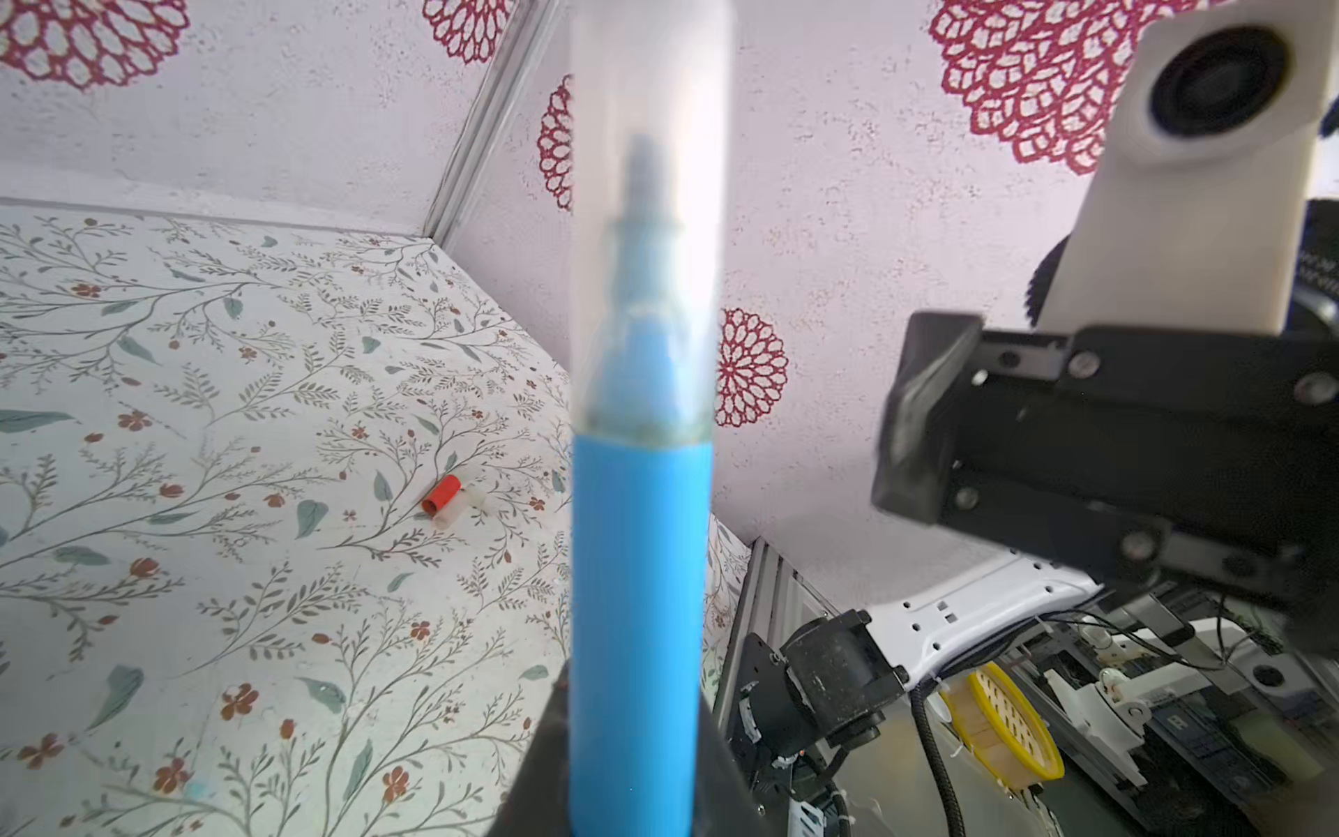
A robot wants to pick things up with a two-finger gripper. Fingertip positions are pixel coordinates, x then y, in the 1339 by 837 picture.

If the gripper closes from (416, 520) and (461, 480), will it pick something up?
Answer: Yes

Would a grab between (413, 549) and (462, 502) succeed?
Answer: No

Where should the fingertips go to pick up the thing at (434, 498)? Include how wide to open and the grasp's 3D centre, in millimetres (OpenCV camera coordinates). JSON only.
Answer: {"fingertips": [[423, 485], [457, 512]], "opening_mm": 38, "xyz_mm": [-173, 73, 428]}

